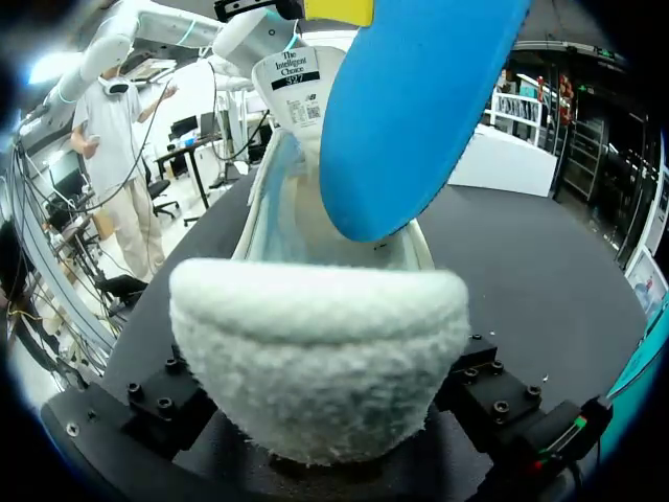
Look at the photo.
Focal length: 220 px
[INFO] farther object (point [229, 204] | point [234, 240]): point [229, 204]
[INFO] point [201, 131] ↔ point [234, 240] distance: 215.1 centimeters
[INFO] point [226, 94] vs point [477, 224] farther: point [226, 94]
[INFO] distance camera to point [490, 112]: 264.1 centimeters
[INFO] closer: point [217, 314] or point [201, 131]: point [217, 314]
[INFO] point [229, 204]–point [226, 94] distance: 177.4 centimeters
